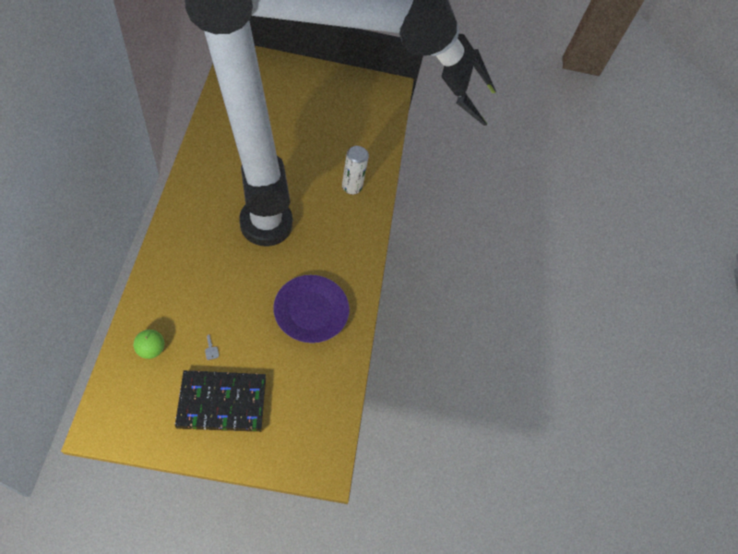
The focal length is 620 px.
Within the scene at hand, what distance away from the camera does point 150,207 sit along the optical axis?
2.404 m

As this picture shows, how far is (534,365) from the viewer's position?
229.2 cm

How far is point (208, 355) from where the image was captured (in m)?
1.344

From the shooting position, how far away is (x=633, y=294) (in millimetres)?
2502

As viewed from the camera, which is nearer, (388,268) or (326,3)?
(326,3)

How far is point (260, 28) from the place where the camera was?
1.765m

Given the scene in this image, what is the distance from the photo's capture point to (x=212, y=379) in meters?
1.302

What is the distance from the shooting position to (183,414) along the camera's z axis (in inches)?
49.56

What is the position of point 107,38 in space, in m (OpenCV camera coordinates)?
(-0.752, -0.685, 1.788)

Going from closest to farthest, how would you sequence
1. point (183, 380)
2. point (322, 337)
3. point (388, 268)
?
1. point (183, 380)
2. point (322, 337)
3. point (388, 268)

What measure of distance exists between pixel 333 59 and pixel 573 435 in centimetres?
148.9

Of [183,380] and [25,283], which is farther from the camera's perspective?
[25,283]

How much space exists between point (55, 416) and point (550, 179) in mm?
2128

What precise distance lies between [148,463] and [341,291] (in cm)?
54.4

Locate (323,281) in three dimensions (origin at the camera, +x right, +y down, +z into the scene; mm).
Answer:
(-107, 10, 1455)

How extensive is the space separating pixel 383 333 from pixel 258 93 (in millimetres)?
1299

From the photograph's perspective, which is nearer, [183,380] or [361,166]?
[183,380]

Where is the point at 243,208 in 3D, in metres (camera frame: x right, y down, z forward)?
(-0.304, -0.166, 1.503)

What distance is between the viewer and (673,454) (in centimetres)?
219.4

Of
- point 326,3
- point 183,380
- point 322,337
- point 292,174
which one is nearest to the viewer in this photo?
point 326,3

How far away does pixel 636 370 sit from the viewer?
2336 millimetres

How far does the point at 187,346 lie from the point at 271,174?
41.6 cm

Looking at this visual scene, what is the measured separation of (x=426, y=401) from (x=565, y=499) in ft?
1.820
